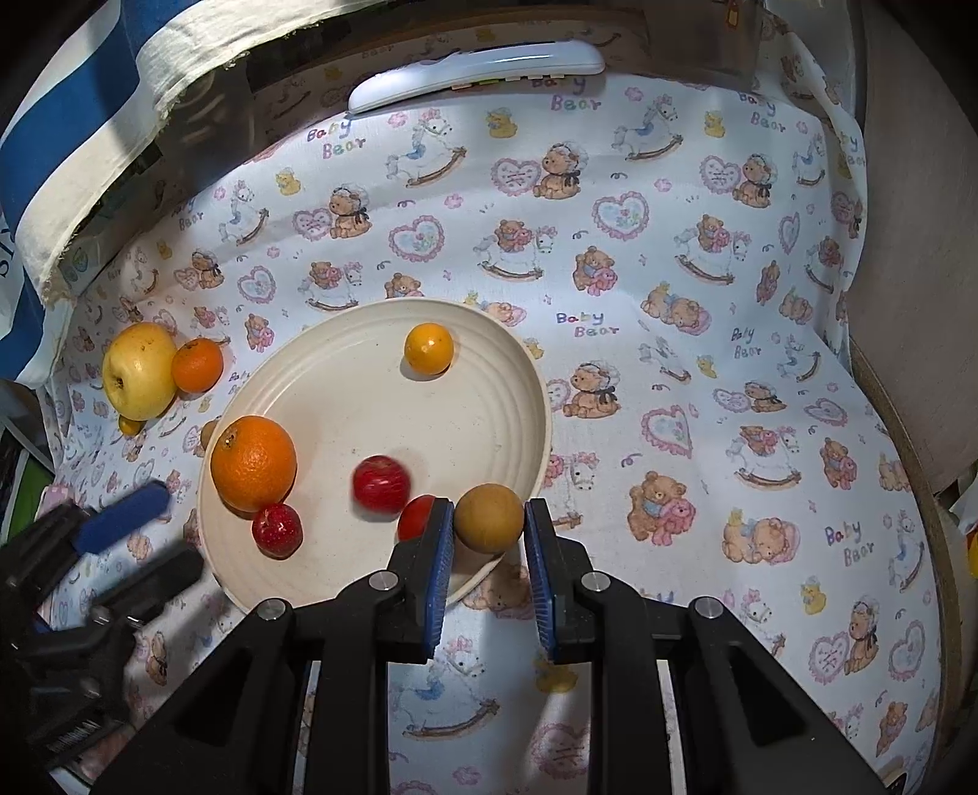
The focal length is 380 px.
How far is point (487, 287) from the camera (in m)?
0.24
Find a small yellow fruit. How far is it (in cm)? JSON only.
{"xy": [487, 512], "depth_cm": 11.1}
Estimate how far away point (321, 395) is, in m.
0.21
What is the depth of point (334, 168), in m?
0.17
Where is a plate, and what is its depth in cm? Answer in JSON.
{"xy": [341, 388], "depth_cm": 21.4}
